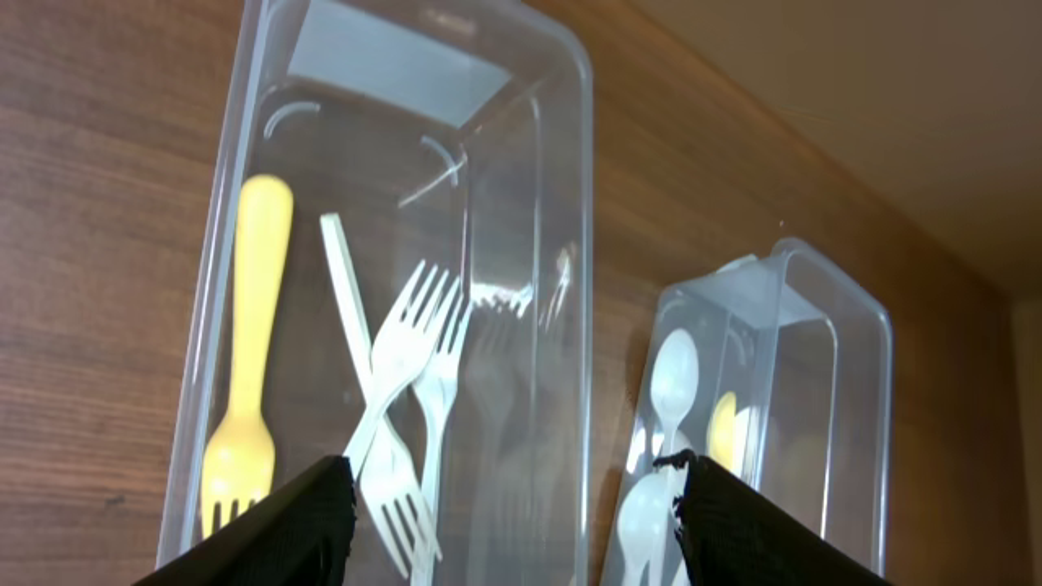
**Compared with panning right, does panning the camera left carry less or more chance of the yellow handle blocking the middle of the view?**
more

**Tapping the yellow handle on its left edge sends it which way, toward the centre or away from the centre of the image?**
toward the centre

